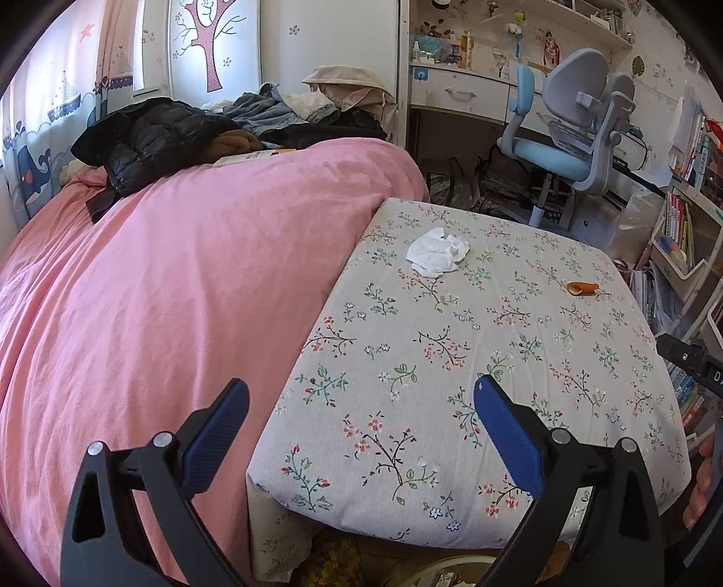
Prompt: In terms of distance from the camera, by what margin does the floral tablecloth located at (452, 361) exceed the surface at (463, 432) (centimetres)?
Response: 5.2 centimetres

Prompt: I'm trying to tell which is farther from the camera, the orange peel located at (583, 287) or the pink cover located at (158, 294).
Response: the orange peel

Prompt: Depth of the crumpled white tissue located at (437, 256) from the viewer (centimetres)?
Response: 35.2 centimetres

